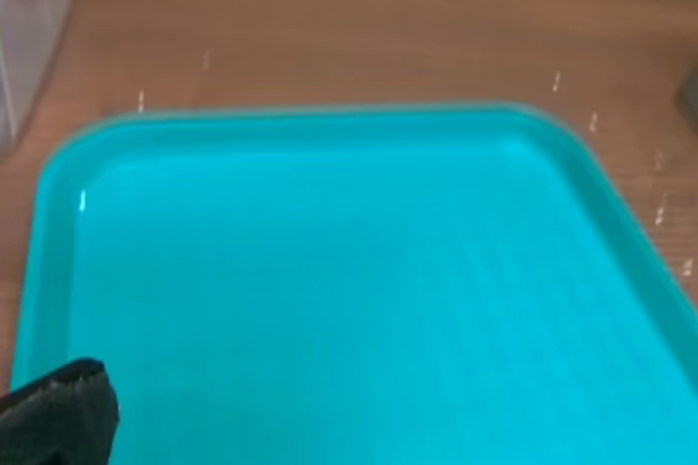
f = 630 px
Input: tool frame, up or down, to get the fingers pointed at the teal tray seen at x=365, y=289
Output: down
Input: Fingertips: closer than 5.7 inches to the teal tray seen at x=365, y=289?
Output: no
